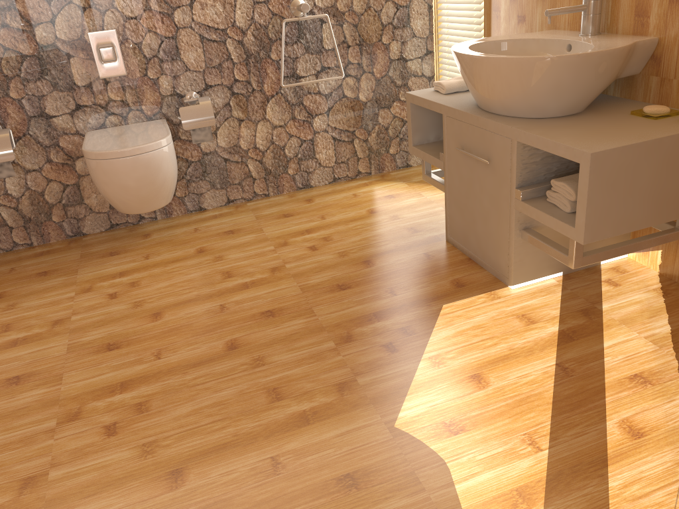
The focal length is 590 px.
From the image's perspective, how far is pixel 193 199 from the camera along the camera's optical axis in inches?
120

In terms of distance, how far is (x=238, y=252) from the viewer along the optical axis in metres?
2.58

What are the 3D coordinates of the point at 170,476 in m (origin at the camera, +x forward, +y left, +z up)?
(1.43, 0.41, -0.54)

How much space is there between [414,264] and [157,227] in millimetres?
1382

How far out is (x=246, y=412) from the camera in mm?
1615

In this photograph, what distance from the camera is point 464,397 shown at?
1.58m

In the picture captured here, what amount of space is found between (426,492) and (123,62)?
2291 millimetres

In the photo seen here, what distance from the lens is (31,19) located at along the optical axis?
252cm

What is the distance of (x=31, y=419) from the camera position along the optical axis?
5.52 ft

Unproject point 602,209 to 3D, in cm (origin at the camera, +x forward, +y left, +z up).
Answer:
(162, -72, 12)

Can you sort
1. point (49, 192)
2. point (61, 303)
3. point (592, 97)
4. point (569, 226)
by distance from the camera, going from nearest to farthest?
point (569, 226) → point (592, 97) → point (61, 303) → point (49, 192)

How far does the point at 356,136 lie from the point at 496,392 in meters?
1.94

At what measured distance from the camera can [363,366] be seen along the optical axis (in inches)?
68.9

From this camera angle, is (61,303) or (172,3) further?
(172,3)

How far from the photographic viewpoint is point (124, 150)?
236cm

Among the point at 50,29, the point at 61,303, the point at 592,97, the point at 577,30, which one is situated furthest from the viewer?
the point at 50,29

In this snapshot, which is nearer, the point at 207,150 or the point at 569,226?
the point at 569,226

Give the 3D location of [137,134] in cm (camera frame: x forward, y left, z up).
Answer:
(257, 88, 52)

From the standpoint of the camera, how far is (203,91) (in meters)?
2.86

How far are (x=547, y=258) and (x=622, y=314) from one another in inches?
12.5

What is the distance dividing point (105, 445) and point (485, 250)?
1.41 m

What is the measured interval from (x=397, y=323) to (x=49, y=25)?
6.51 ft

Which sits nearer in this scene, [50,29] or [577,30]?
[577,30]
